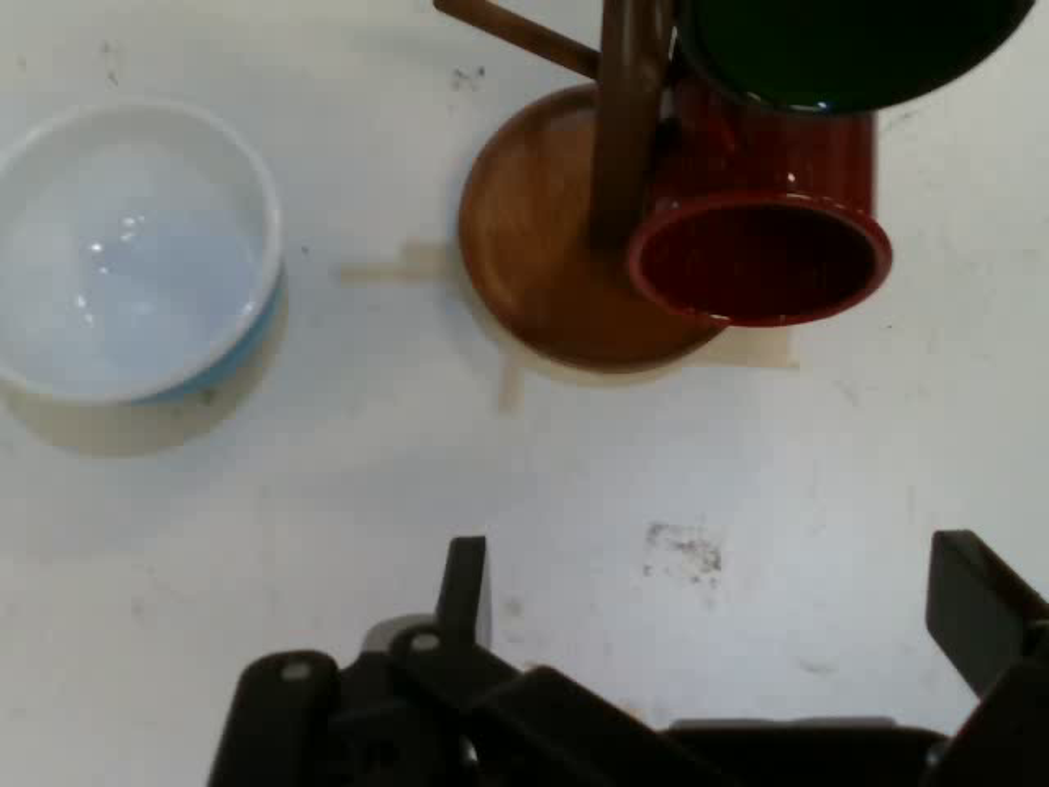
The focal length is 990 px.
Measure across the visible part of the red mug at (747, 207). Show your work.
Real size ≈ 9.0 cm
Edge pixels: (648, 186), (889, 239)
Size in pixels = √((889 − 648)² + (239 − 186)²) = 247 px
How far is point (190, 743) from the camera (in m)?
0.44
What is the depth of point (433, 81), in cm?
51.9
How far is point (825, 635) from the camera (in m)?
0.43
